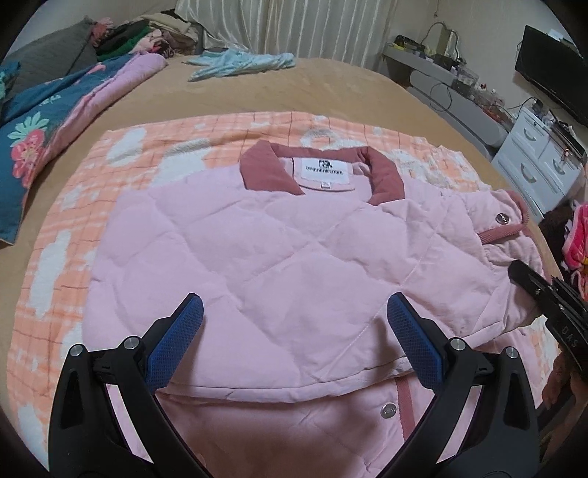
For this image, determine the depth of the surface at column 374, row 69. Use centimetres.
approx. 204.1 centimetres

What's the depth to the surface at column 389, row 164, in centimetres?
approx. 32.7 centimetres

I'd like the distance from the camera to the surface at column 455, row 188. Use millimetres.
approx. 374 millimetres

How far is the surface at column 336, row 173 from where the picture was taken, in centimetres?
approx. 31.9 centimetres

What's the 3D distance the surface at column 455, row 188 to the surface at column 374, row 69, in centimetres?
approx. 257.5 centimetres

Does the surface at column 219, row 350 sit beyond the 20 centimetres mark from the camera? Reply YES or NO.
NO

